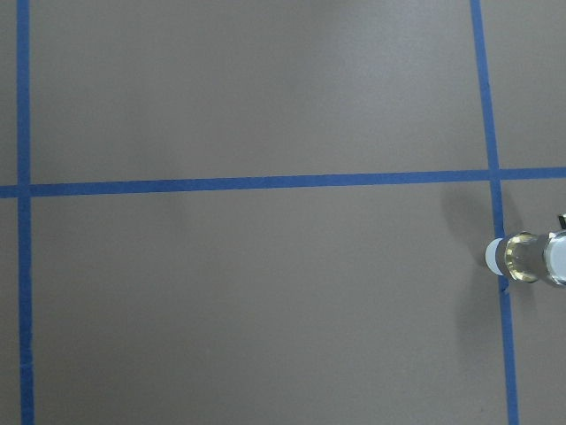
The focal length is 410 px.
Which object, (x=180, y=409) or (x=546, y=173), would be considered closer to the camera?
(x=180, y=409)

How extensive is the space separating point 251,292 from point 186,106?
0.17 meters

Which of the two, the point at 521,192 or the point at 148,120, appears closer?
the point at 148,120

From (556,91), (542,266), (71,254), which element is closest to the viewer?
(542,266)

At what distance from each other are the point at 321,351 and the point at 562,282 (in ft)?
0.61

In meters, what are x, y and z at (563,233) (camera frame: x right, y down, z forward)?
(0.199, 0.014, 0.290)

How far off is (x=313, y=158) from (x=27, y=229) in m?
0.24

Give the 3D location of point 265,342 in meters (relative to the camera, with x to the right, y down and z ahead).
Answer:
(-0.014, 0.107, 0.342)

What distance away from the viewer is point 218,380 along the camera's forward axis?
336 millimetres

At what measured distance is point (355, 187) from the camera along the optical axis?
1.172 feet

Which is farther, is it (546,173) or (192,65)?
(546,173)

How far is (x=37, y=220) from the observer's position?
32.9cm

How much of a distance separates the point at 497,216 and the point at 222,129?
25.6 centimetres

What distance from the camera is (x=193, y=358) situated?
0.34 metres

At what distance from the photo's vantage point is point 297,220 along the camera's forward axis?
13.79 inches

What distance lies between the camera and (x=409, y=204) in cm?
36.1

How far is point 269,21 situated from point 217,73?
65 mm

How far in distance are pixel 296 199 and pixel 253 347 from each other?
0.422 ft

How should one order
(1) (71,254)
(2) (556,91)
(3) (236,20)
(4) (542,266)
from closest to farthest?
(4) (542,266) → (1) (71,254) → (3) (236,20) → (2) (556,91)

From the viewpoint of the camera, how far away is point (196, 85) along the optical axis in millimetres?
348

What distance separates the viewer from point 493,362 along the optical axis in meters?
0.36

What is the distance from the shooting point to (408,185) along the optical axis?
362 millimetres

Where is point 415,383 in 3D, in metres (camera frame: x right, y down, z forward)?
(0.114, 0.146, 0.352)
